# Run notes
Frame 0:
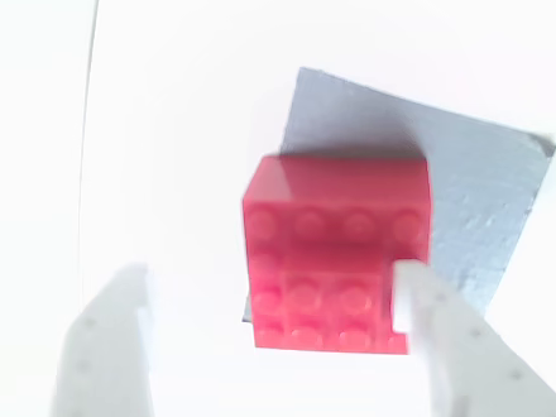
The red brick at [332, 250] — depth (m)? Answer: 0.120
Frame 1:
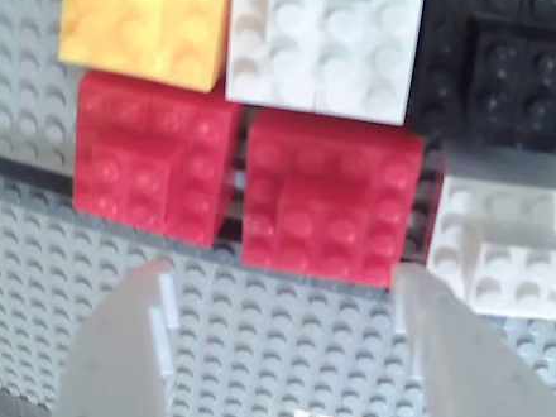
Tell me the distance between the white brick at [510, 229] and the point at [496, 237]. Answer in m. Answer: 0.004
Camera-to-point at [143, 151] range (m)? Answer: 0.120
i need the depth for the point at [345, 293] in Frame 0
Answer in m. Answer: 0.117
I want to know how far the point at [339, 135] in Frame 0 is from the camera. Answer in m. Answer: 0.138
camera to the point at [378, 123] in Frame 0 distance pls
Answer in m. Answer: 0.135
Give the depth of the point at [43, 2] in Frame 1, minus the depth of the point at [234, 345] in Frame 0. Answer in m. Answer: -0.033
